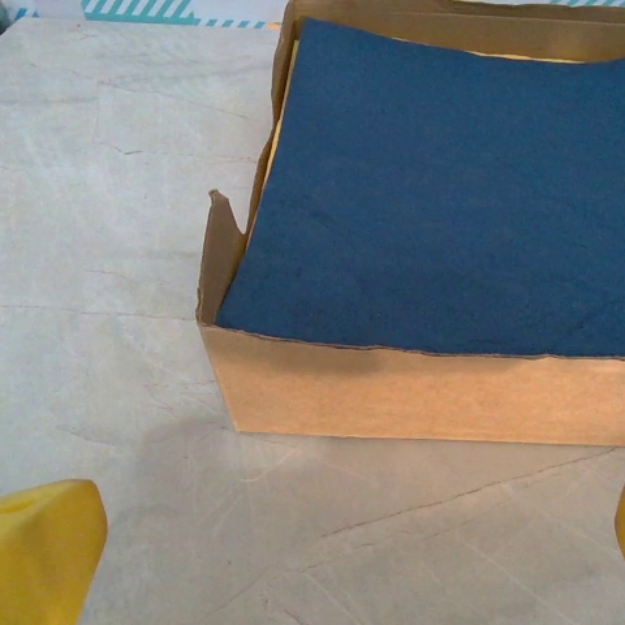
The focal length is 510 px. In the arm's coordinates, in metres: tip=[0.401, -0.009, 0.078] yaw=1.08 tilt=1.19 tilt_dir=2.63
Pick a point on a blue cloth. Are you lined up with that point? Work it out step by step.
Blue cloth: at (461, 202)
Going straight down, the gripper lands at: (347, 592)
Gap right in the image ~ 0.042 m
Gap up in the image ~ 0.126 m
Image right, in the arm's axes = (cos(yaw), sin(yaw)) = (cos(1.08), sin(1.08)) = (0.471, 0.882)
Image up, in the arm's axes = (-sin(yaw), cos(yaw)) = (-0.882, 0.471)
Move = gap right * image right + gap up * image up = 0.042 * (0.471, 0.882) + 0.126 * (-0.882, 0.471) = (-0.091, 0.096) m
Target = tip + move = (0.401, -0.009) + (-0.091, 0.096) = (0.310, 0.087) m
Distance to move = sqrt((-0.091)**2 + 0.096**2) = 0.132 m
Lined up (within 0.02 m)? 0.132 >= 0.02, so no
